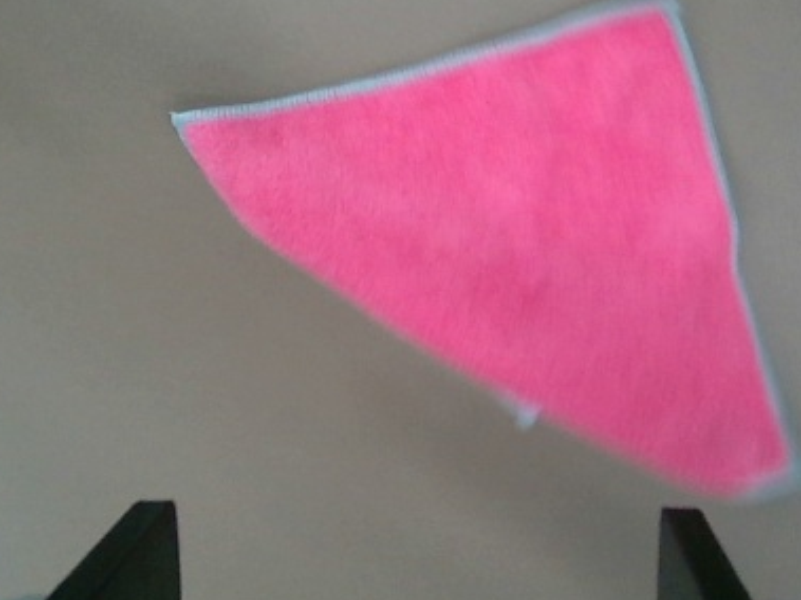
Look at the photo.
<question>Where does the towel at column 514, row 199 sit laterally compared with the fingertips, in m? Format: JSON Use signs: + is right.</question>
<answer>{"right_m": 0.028}</answer>
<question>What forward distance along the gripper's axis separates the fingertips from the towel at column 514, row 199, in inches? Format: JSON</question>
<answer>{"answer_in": 8.3}</answer>
